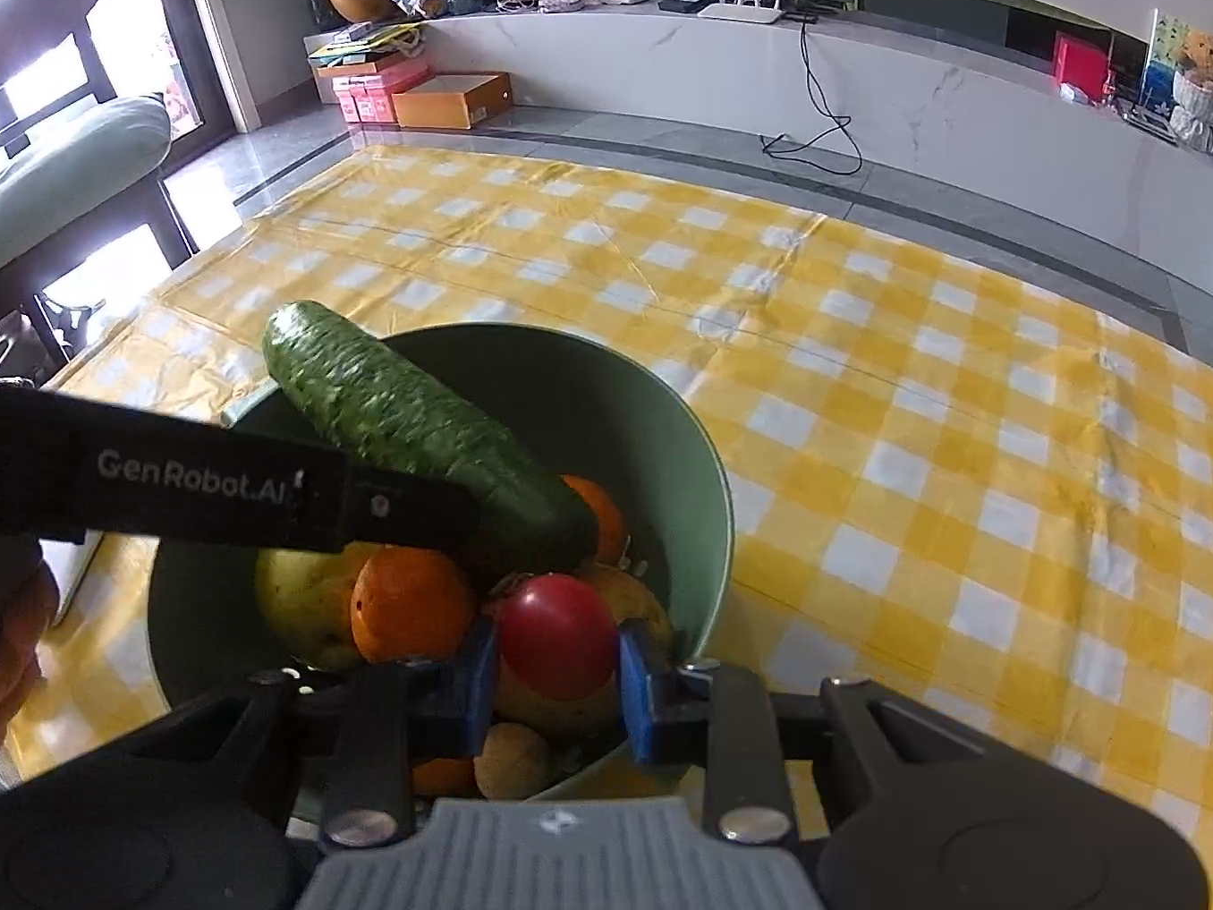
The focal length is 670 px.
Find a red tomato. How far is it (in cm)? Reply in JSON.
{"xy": [557, 629], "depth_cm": 13.2}
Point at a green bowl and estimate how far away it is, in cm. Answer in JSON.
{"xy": [587, 411], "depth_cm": 26.0}
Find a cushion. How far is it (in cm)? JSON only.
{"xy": [70, 173], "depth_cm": 61.8}
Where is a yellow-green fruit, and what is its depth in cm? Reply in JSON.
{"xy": [303, 592], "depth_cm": 21.7}
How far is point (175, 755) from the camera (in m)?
0.069
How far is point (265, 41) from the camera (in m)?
2.028
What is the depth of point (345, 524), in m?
0.131
